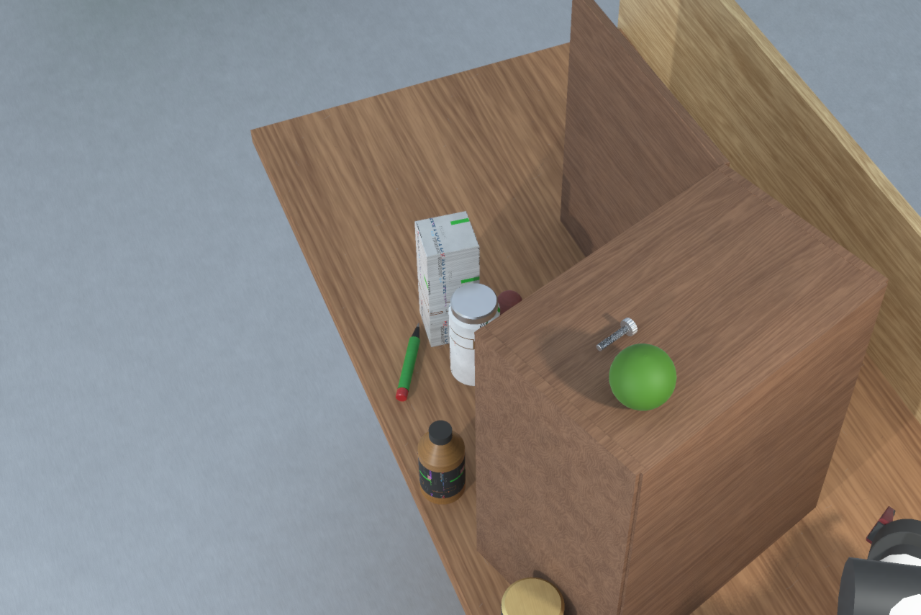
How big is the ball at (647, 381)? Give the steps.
Physical size ≈ 6.5 cm
Endpoints: (618, 353), (666, 400)
Size in the image = √((666 − 618)² + (400 − 353)²) = 67 px
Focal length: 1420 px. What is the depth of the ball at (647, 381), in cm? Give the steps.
Distance = focal length × physical size / size in the image = 1420 × 6.5 / 67 = 137.8 cm
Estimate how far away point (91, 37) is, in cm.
370.1
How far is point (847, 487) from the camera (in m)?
1.890
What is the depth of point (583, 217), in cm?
211.2
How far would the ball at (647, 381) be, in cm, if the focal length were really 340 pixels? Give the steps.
Distance = focal length × physical size / size in the image = 340 × 6.5 / 67 = 33.0 cm
